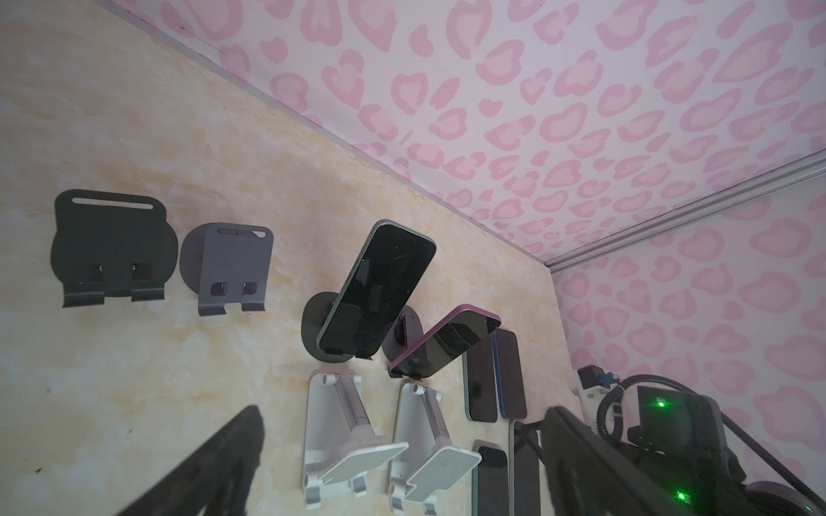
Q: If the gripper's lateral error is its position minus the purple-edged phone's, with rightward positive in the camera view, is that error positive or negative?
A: negative
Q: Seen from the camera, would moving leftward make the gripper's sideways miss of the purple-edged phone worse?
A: yes
